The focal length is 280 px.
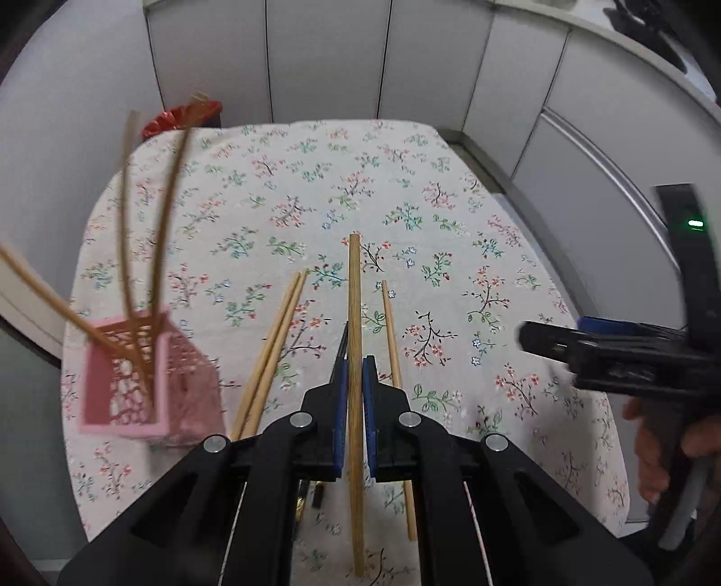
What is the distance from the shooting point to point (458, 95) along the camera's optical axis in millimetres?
855

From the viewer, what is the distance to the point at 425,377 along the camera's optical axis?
0.741 feet

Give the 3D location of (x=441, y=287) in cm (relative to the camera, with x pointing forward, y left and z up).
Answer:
(27.7, -8.9, 1.1)

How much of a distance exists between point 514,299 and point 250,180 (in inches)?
14.56

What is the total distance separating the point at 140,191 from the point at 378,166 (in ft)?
1.231

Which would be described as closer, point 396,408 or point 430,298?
point 396,408

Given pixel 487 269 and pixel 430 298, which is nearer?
pixel 430 298

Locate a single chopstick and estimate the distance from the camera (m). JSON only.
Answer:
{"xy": [397, 374], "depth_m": 0.224}

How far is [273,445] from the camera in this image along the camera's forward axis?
0.066 metres

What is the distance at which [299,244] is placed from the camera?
0.293 metres

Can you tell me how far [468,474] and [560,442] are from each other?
0.226 meters

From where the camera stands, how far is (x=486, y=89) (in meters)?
0.760

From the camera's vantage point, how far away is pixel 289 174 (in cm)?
35.5

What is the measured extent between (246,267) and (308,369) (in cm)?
12.7

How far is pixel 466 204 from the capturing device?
13.79 inches

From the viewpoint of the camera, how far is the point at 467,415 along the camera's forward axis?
8.19 inches

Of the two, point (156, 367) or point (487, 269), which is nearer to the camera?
point (156, 367)

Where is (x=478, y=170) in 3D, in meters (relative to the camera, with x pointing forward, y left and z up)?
(0.987, -0.510, 0.530)
